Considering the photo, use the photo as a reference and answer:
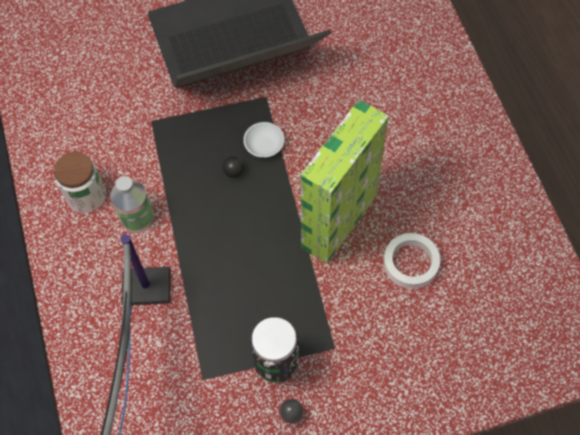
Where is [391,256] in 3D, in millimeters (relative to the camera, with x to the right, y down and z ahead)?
(193, 73, 1658)

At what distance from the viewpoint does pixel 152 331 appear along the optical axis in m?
1.625

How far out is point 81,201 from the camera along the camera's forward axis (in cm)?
168.7

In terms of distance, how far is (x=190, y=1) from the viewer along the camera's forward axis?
195.2 cm

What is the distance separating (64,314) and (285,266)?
425 millimetres

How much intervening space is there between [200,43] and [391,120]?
0.448 m

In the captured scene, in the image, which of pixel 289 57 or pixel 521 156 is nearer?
pixel 521 156

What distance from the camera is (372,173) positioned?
1599 mm

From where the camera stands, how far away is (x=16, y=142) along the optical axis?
181.1 cm

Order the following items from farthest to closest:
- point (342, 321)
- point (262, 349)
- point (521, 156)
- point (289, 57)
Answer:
point (289, 57), point (521, 156), point (342, 321), point (262, 349)

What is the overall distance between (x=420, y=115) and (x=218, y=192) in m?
0.449

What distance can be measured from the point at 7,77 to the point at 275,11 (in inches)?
23.47

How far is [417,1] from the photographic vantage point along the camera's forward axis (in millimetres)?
1957

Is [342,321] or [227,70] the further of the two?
[227,70]

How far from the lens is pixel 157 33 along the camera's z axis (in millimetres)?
1914

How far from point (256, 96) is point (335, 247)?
39.7 centimetres

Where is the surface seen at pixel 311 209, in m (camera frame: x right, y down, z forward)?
(0.037, -0.013, 1.518)

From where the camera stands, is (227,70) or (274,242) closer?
(274,242)

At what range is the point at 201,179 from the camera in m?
1.765

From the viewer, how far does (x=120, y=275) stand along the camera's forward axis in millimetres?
1675

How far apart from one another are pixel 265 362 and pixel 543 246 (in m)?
0.600

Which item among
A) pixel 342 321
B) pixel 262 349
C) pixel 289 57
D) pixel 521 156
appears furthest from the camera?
pixel 289 57

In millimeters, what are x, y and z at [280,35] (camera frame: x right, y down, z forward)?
(-21, -395, 1905)
